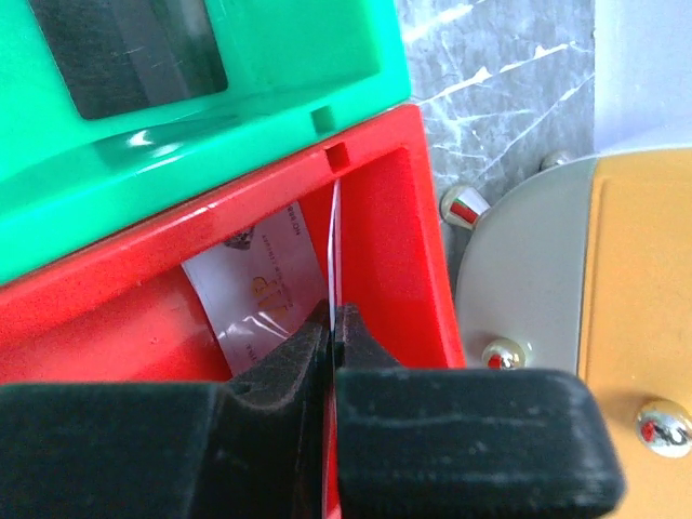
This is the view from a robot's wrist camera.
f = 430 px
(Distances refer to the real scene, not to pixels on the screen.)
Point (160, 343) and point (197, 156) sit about 106 mm from each other.
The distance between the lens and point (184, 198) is 89 mm.
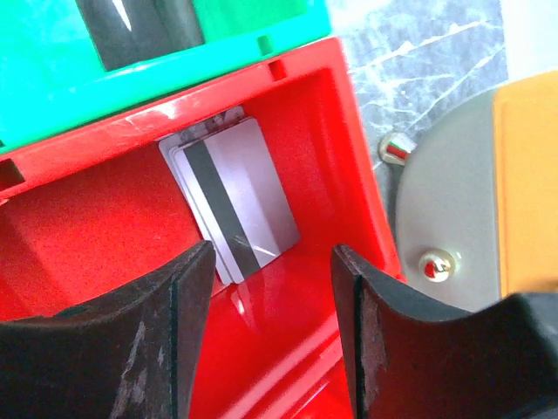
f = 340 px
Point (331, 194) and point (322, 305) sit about 56 mm from each other.
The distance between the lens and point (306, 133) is 168 mm.
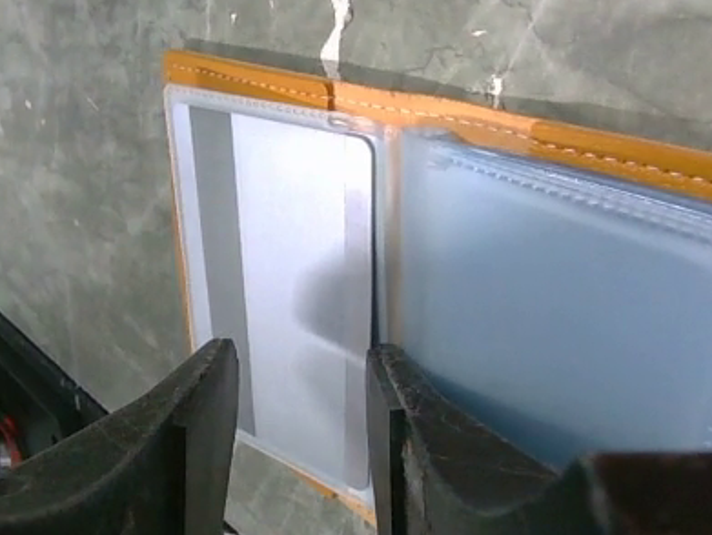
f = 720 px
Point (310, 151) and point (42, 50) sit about 131 mm from each other.
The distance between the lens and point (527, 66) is 111 mm.
